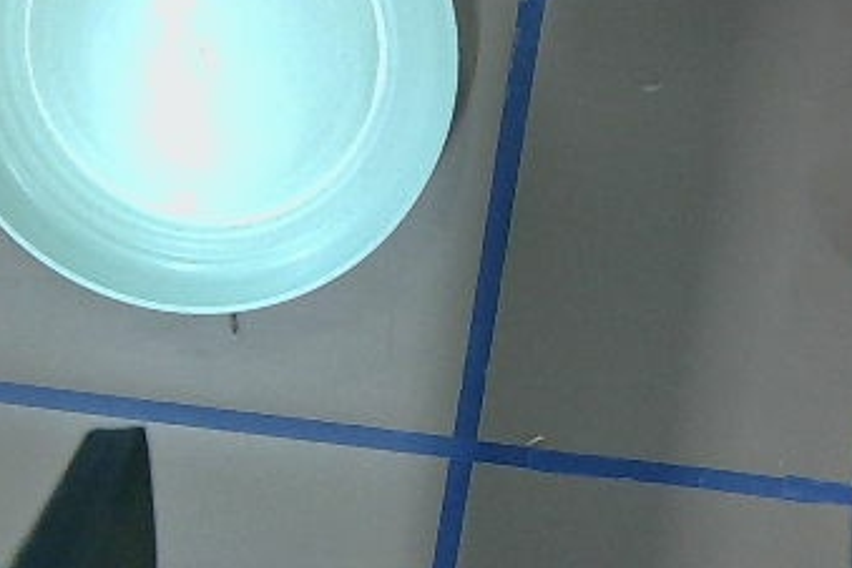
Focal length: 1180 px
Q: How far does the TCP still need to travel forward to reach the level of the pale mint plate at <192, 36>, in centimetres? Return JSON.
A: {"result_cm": 29.6}
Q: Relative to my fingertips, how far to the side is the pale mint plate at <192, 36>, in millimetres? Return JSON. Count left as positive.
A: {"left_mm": 103}
